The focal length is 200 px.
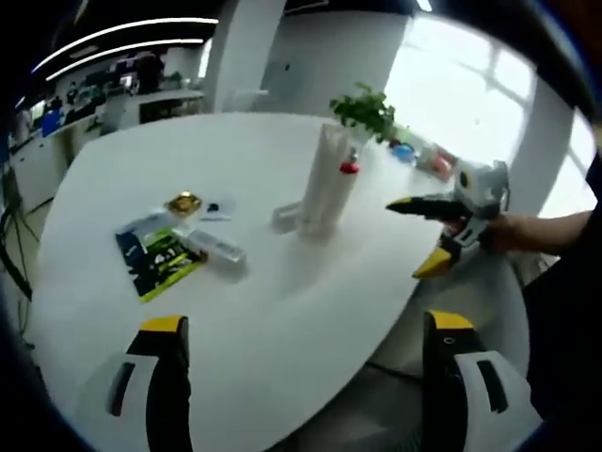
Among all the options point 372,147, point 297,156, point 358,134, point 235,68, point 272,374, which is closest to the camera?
point 272,374

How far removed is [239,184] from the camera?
1.385 feet

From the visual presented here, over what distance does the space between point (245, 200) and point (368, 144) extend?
3.179ft

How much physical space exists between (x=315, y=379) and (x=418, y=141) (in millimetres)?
2487

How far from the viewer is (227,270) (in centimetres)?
25.6

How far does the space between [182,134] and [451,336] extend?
853 mm

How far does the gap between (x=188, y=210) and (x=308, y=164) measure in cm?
38.9

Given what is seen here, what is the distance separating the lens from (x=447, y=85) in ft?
4.642

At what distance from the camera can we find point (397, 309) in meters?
0.268

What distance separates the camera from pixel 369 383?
0.180m

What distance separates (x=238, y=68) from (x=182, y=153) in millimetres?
2556

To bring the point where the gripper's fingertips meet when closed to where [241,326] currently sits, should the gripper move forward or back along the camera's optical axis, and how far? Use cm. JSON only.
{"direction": "forward", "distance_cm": 7.9}

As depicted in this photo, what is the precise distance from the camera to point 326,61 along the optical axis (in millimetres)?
2222

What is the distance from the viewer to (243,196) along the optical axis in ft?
1.289

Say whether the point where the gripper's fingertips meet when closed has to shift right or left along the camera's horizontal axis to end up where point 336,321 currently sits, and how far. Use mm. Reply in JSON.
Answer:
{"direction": "right", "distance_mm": 42}

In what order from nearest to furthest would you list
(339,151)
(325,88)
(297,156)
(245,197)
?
(339,151)
(245,197)
(297,156)
(325,88)

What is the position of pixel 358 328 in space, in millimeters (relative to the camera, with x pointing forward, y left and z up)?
(235, -71, -137)

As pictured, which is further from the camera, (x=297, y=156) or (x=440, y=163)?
(x=440, y=163)

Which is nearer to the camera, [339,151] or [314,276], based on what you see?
[339,151]

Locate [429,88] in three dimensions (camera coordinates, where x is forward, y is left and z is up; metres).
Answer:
(1.589, -1.439, 1.584)

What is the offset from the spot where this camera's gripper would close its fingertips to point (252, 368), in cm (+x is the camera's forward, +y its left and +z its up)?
(4.4, 5.4, -10.2)

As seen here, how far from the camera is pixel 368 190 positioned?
56.5cm

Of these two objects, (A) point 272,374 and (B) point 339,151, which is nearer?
(A) point 272,374

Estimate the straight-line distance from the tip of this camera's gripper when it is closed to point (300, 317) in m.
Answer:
0.125

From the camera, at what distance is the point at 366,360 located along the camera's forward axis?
0.655 ft

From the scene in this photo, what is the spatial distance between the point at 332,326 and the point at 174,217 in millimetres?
307

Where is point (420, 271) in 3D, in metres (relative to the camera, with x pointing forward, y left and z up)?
(0.192, -0.128, -0.052)
